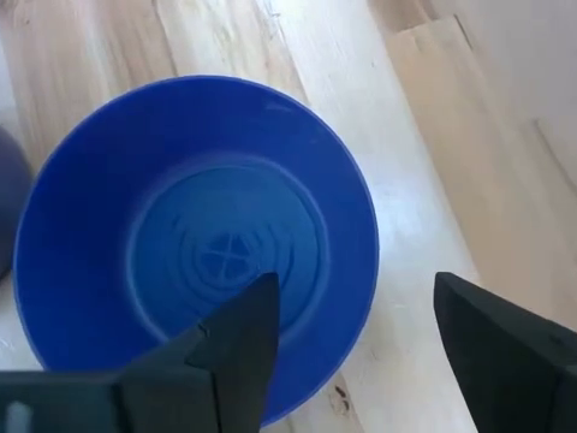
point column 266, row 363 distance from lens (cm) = 9
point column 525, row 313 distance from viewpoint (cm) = 8
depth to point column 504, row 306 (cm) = 8
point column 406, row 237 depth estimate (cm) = 17
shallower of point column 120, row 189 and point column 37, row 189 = point column 37, row 189
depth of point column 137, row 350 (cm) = 16
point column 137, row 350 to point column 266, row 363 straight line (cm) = 9
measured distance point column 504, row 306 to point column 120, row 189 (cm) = 14
